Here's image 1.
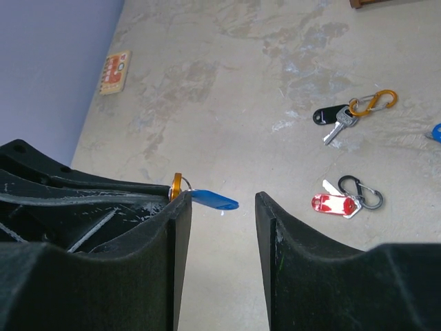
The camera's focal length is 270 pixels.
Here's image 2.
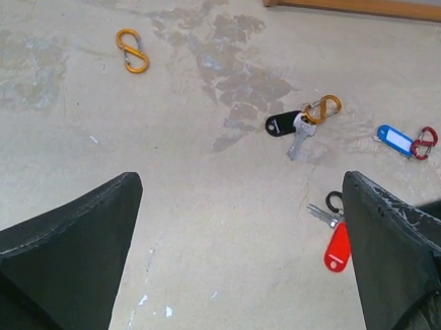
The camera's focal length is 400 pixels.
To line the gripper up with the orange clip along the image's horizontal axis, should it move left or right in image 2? left
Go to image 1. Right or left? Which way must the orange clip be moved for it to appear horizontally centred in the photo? left
